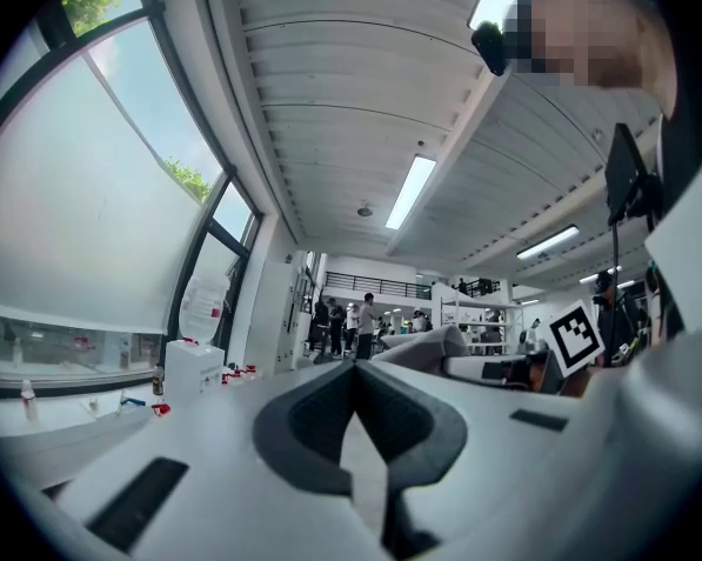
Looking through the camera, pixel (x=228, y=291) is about 209 centimetres away.
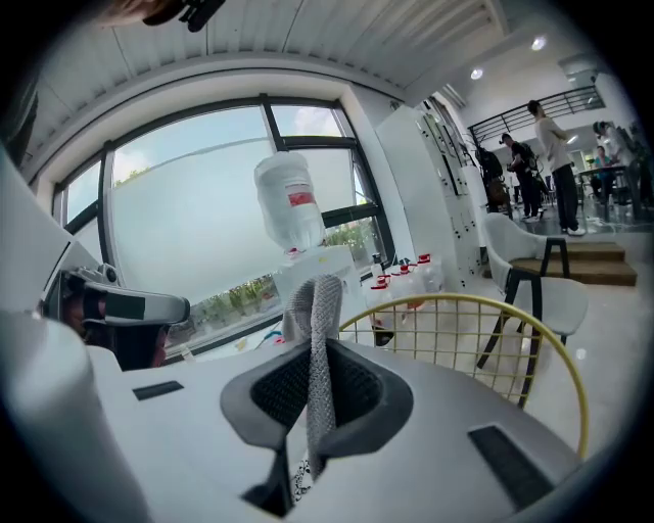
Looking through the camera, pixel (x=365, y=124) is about 128 centimetres away.
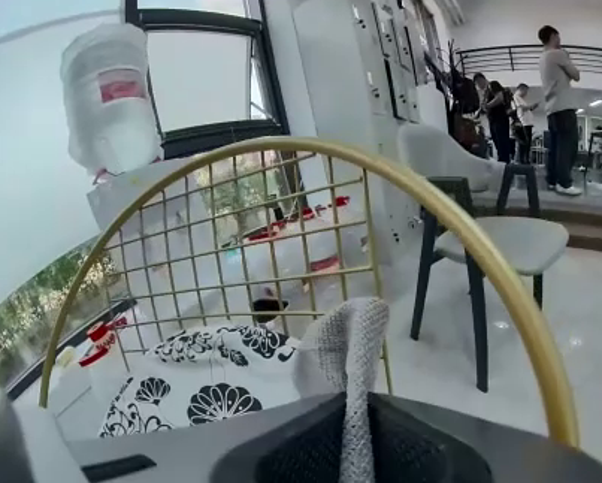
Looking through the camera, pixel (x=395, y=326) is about 91 centimetres away.
